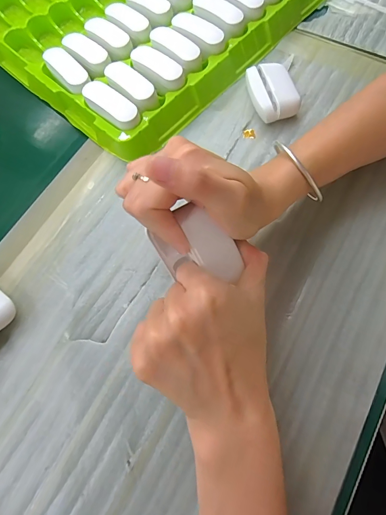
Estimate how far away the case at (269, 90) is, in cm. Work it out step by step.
Opposite edges: (262, 63), (283, 120)
Physical size ≈ 6.1 cm
Size in the image = √((283 - 262)² + (120 - 63)²) = 61 px
Focal length ≈ 320 px
Depth = focal length · physical size / size in the image = 320 · 6.1 / 61 = 32.0 cm
